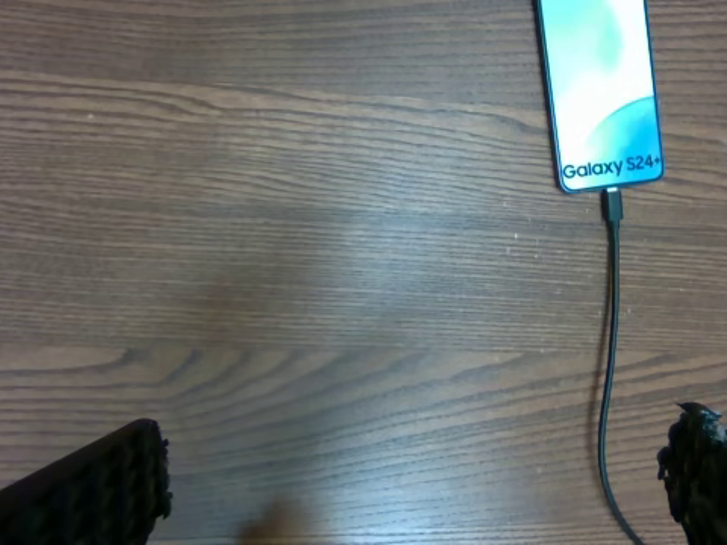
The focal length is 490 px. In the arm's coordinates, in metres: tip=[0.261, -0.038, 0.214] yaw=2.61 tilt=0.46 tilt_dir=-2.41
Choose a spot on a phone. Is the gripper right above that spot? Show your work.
Phone: pixel (594, 35)
Where the gripper would land: (348, 316)
Offset right in the image ≈ 0.160 m
Offset up in the image ≈ 0.188 m
Image right, in the arm's axes = (cos(yaw), sin(yaw)) = (cos(2.61), sin(2.61)) = (-0.862, 0.507)
Image up, in the arm's axes = (-sin(yaw), cos(yaw)) = (-0.507, -0.862)
Move = offset right · image right + offset up · image up = 0.160 · (-0.862, 0.507) + 0.188 · (-0.507, -0.862) = (-0.233, -0.081) m
New position = tip + move = (0.261, -0.038) + (-0.233, -0.081) = (0.028, -0.119) m
Distance to move = √((-0.233)² + (-0.081)²) = 0.247 m
Lined up (within 0.02 m)? 0.247 ≥ 0.02, so no
